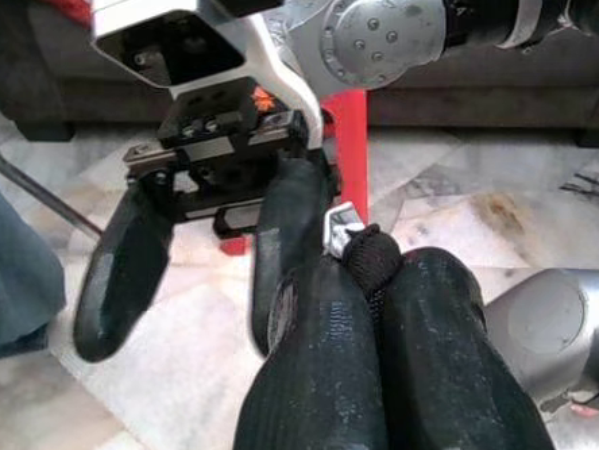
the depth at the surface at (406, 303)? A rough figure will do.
Somewhere near 8 cm.
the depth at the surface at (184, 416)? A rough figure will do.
Somewhere near 98 cm.
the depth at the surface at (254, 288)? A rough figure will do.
Somewhere near 17 cm.
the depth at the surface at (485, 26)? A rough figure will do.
Somewhere near 28 cm.
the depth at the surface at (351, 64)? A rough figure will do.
Somewhere near 29 cm.
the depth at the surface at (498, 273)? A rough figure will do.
Somewhere near 120 cm.
